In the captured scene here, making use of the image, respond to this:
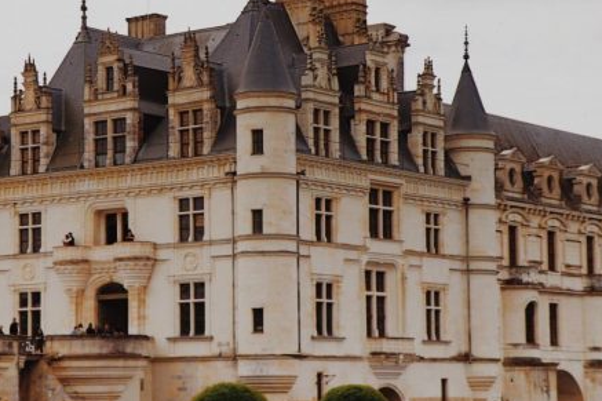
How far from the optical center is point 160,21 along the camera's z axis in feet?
186

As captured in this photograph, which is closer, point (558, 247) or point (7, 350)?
point (7, 350)

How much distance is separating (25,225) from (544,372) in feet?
59.2

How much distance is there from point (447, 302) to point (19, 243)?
511 inches

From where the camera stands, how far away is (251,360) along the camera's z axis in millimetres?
46399

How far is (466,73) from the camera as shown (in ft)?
182

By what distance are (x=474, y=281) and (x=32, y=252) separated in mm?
13544

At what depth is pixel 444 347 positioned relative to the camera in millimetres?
52655

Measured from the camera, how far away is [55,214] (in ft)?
166

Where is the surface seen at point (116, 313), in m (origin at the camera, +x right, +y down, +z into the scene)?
(-5.38, 3.30, 50.64)

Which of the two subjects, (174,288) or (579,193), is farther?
(579,193)

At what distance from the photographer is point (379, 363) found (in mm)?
49783

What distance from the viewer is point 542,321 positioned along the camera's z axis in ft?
194

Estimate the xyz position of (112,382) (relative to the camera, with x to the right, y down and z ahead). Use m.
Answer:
(-5.09, 4.90, 46.82)

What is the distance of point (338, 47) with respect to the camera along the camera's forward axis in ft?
172

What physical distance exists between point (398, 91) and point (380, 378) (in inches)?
398

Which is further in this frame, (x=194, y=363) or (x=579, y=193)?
(x=579, y=193)

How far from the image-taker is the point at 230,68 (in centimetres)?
4963

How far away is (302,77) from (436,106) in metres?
6.60

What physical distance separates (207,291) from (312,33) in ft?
27.4

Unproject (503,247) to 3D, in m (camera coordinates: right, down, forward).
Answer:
(6.72, 1.55, 58.41)
